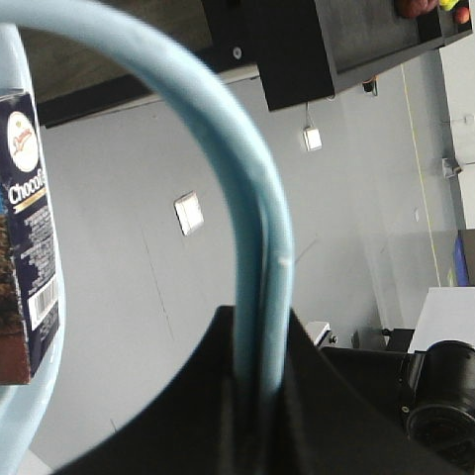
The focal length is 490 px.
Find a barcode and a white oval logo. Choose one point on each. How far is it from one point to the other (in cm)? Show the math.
Barcode: at (41, 304), depth ≈ 20.2 cm
White oval logo: at (21, 133), depth ≈ 18.8 cm
Gap in the image plane ≈ 6.8 cm
Depth gap = 20.2 - 18.8 = 1.4 cm
Straight-line distance = sqrt(gap in the image plane^2 + depth gap^2) = sqrt(6.8^2 + 1.4^2) = 6.9 cm
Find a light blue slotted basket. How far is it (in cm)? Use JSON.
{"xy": [232, 142], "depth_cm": 7.9}
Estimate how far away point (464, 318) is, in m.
2.774
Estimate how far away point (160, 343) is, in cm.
139.0
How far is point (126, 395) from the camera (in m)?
1.268
